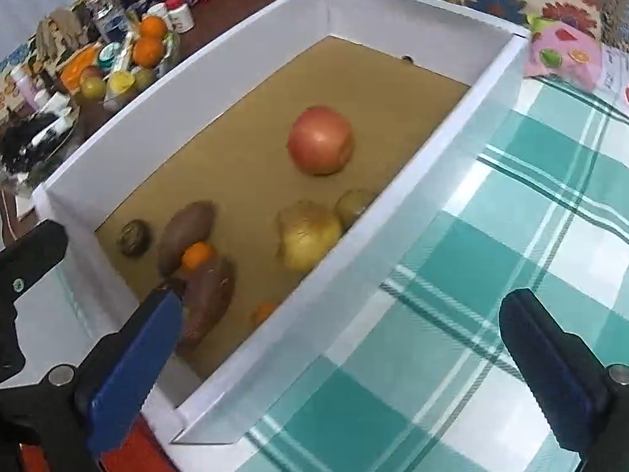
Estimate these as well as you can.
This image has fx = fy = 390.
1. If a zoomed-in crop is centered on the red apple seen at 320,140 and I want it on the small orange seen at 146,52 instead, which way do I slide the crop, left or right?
left
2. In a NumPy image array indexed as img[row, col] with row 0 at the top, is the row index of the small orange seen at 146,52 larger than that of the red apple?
no
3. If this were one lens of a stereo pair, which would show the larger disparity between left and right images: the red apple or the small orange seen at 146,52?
the red apple
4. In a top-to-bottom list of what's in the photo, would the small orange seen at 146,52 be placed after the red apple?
no
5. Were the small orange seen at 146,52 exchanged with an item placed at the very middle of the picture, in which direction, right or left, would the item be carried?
left
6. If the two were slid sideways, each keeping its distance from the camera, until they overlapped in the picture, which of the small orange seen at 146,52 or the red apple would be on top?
the red apple
